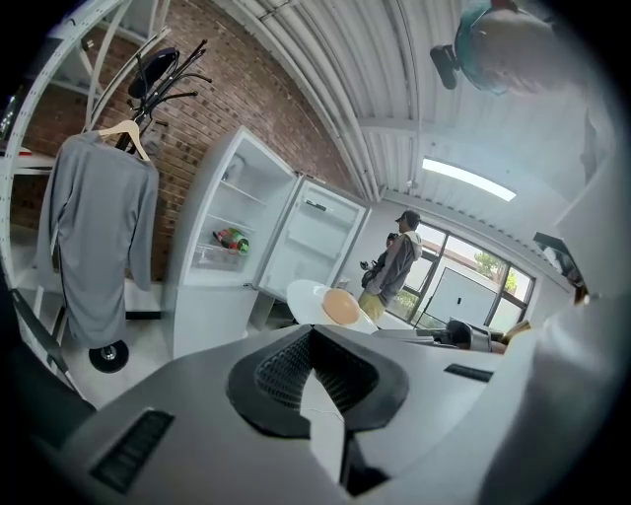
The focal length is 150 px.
Depth to the spot at <445, 223>, please. Use centimetres.

237 centimeters

Depth to the spot at <197, 254>, please. Use centimetres.

71 centimeters

Depth to the spot at <208, 198>, please. Use centimetres.

56 centimeters

Depth to the spot at <245, 272>, please. Use centimetres.

100 centimeters

Depth to the spot at <198, 326>, please. Use centimetres.

66 centimeters

